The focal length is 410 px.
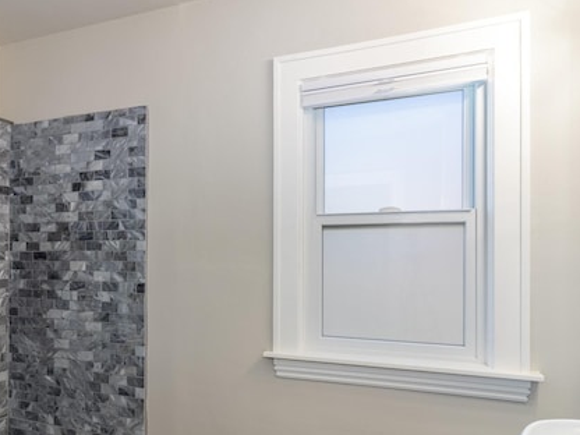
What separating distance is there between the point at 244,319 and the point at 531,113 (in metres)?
1.29

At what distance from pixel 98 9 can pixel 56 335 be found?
1.60m

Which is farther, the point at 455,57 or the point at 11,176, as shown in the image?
the point at 11,176

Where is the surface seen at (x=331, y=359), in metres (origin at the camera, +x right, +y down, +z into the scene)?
(0.16, 0.56, 1.60)

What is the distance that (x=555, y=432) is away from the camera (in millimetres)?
1066

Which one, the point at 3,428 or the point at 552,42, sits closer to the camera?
the point at 552,42

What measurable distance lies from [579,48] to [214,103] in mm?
1313

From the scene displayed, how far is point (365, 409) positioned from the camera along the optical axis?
1.59 meters

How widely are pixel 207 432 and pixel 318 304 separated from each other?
76 cm

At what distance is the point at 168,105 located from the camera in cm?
189

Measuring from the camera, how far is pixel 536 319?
58.4 inches

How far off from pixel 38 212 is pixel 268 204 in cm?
124

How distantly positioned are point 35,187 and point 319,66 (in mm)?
1529

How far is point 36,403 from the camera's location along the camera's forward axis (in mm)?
1909

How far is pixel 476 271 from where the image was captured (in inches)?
62.3

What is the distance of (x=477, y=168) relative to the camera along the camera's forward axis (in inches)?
63.1

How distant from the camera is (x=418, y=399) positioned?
155 centimetres

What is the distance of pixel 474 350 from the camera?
1561 millimetres

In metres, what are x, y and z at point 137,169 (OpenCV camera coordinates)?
(-0.72, -0.23, 1.88)

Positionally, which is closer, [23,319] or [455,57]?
[455,57]

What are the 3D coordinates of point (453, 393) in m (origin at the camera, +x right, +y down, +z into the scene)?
(0.58, 0.64, 1.51)
